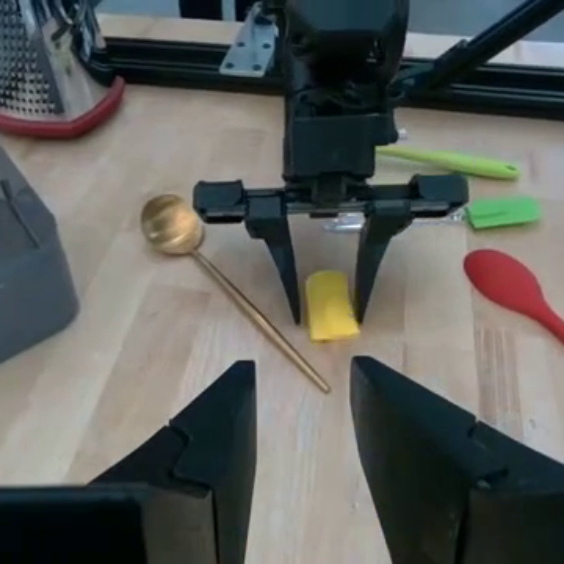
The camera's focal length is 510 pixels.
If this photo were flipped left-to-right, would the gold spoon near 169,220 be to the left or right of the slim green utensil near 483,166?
right
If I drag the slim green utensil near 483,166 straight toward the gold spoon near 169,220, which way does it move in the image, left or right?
left
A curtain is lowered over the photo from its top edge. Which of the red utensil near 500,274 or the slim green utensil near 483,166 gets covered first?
the slim green utensil
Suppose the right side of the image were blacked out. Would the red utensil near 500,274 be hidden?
yes
